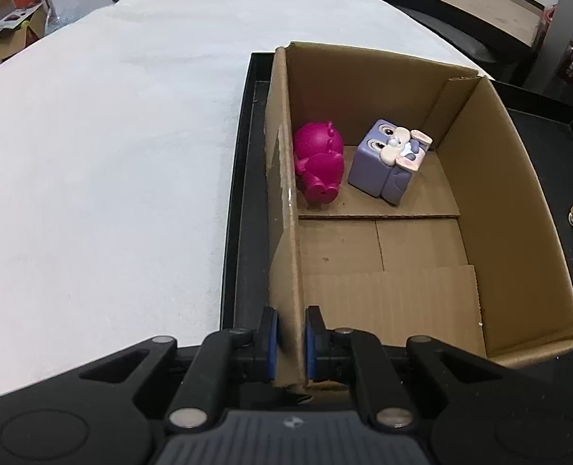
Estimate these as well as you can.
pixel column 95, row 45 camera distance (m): 0.37
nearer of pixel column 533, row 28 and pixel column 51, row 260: pixel column 51, row 260
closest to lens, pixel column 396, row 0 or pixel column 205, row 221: pixel column 205, row 221
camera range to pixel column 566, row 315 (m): 0.14
